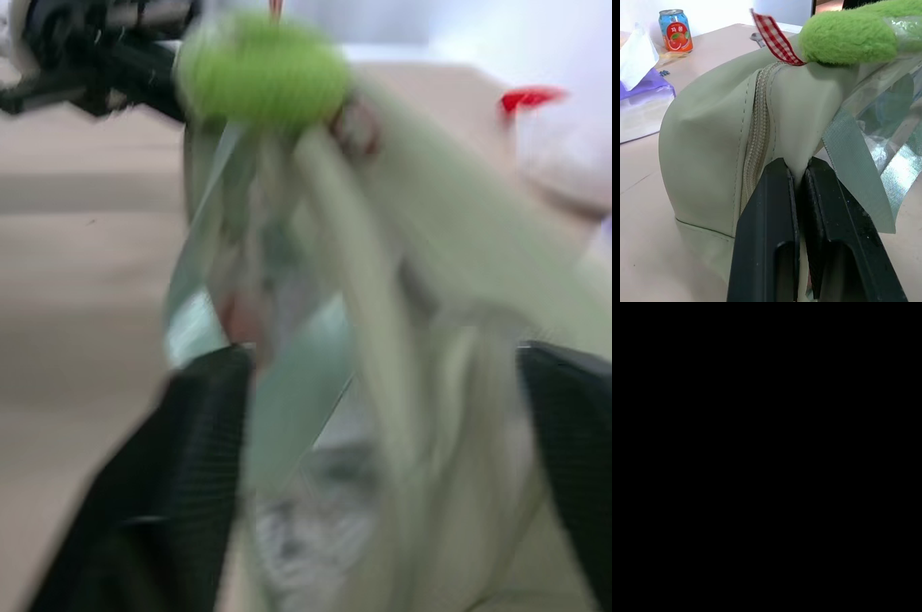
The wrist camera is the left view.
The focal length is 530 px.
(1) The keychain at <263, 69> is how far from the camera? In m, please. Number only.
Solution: 0.160
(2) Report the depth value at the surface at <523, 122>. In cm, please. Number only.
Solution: 52.5
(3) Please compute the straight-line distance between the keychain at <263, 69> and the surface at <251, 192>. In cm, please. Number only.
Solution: 3.9
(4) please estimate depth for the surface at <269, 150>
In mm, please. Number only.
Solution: 166
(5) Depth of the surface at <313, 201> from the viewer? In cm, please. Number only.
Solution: 14.8
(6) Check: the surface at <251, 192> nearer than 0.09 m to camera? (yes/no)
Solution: No.
